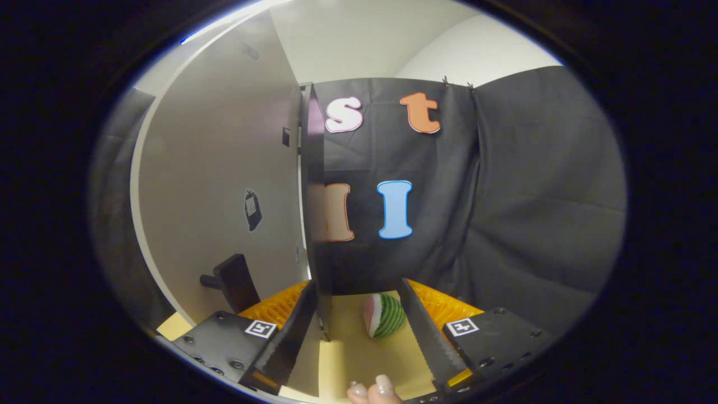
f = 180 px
Input: Is it the spot at pixel (498, 157) or the spot at pixel (423, 91) that's closer to the camera?
Output: spot at pixel (498, 157)
Input: The toy watermelon slice at (384, 315): more than 40 centimetres from the lens or not? True or false?
Output: True.
Input: depth of the spot at pixel (405, 234)
I need it in centimeters. Leave out the unit.
Output: 86.7
Input: How far away from the viewer does the spot at pixel (435, 99) sit (centimeters)? Leave out the unit.
Output: 72.8
